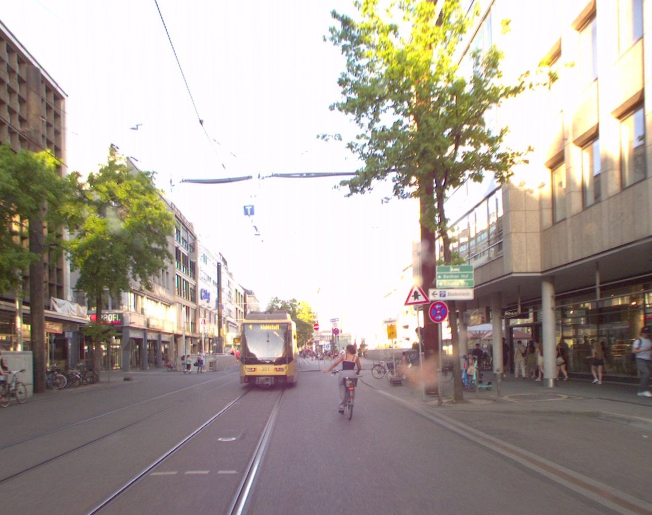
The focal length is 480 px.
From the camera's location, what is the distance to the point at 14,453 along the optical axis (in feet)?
23.8

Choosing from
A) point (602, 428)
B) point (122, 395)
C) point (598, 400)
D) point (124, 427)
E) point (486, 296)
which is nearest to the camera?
point (602, 428)

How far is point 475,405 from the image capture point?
41.4 ft

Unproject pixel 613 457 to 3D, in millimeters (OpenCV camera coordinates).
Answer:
(4001, 2756, 6561)

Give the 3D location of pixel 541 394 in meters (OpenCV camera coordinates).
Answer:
(6.64, 4.20, 14.76)

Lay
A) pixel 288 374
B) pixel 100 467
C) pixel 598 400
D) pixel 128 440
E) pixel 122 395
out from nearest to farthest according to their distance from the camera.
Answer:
pixel 100 467 → pixel 128 440 → pixel 598 400 → pixel 122 395 → pixel 288 374

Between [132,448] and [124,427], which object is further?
[124,427]

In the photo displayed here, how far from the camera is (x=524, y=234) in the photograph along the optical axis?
17.1 m

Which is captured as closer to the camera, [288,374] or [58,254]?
[288,374]

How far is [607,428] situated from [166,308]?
51.5 metres

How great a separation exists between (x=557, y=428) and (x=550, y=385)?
324 inches

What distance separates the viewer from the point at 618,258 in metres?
14.2

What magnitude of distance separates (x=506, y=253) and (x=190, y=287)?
5443cm

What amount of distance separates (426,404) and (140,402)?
923cm

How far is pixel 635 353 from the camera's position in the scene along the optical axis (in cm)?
1336

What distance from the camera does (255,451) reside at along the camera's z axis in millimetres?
7216

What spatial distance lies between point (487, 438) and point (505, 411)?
125 inches

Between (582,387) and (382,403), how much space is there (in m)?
6.94

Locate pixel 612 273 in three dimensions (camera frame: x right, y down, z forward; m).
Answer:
(9.67, 0.67, 17.11)

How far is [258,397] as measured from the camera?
1614 cm

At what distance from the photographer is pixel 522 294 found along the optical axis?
22555 mm

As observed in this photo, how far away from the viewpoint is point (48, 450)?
24.5ft

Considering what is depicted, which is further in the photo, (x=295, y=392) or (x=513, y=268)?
(x=295, y=392)
